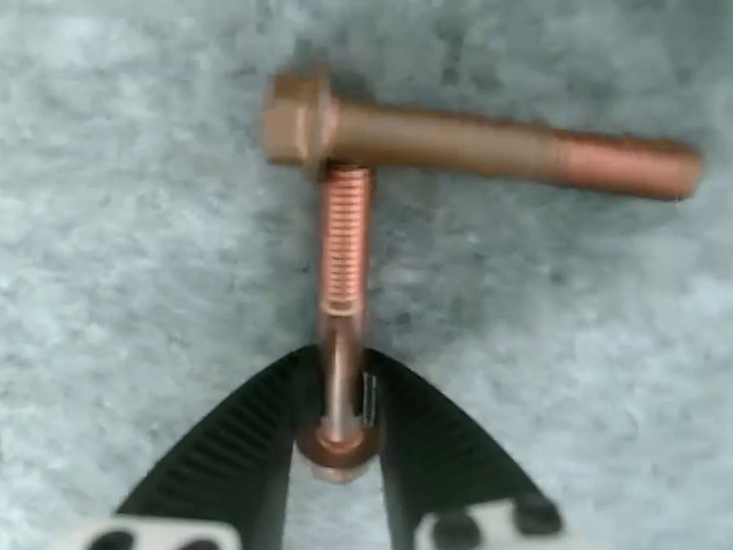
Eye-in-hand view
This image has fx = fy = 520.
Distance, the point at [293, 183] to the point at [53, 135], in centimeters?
4.8 cm
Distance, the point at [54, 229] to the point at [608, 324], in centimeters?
12.6 cm
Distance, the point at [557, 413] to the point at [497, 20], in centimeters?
9.6 cm
